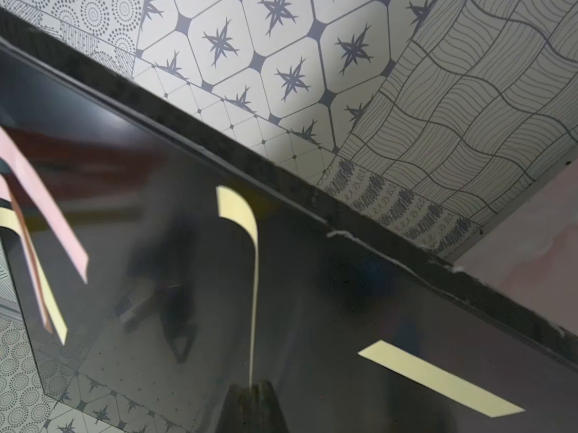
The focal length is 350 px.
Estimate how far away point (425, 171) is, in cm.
53.4
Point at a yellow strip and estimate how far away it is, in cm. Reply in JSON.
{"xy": [382, 352], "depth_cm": 16.0}
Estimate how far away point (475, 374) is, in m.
0.151
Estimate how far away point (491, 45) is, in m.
0.422
